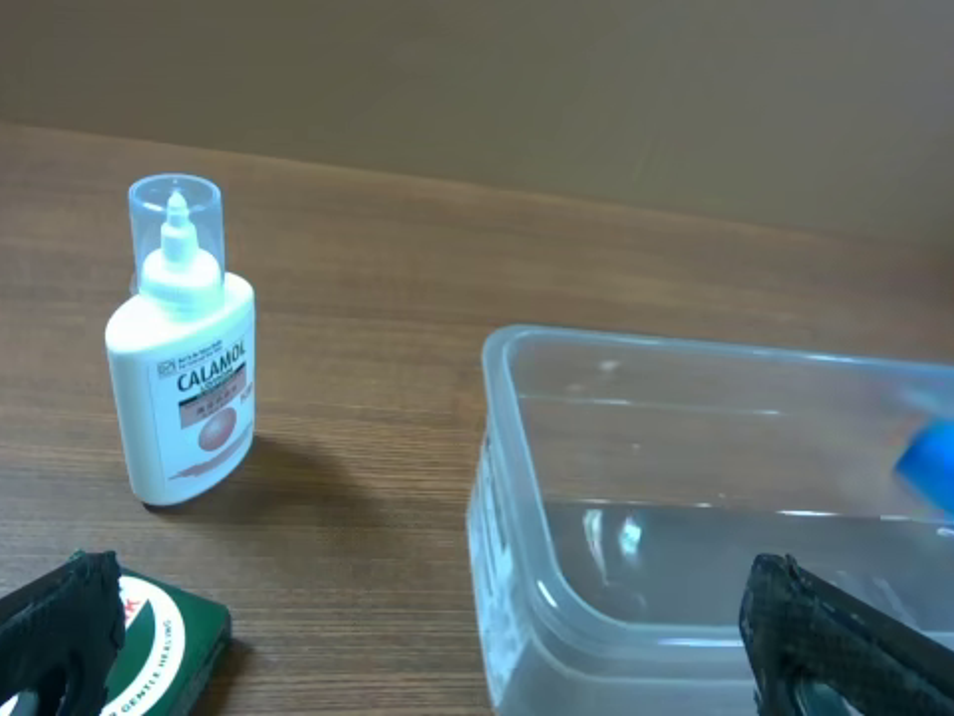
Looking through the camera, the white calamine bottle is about 0.233 m away.
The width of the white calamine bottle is 0.056 m.
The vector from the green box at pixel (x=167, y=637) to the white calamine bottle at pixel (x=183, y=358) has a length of 0.094 m.
